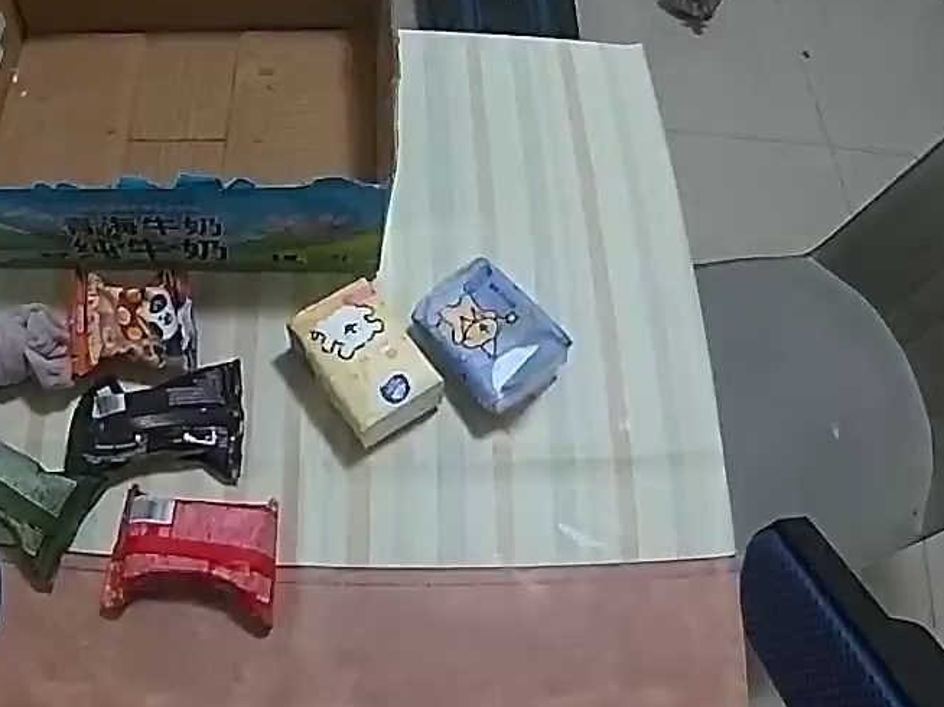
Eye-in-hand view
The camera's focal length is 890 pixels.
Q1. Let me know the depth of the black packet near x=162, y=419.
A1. approx. 0.567 m

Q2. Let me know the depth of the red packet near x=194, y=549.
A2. approx. 0.516 m

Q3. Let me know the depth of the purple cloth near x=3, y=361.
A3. approx. 0.568 m

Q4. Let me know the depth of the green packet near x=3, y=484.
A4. approx. 0.515 m

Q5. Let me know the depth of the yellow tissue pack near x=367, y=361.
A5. approx. 0.574 m

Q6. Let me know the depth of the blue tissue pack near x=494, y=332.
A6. approx. 0.596 m

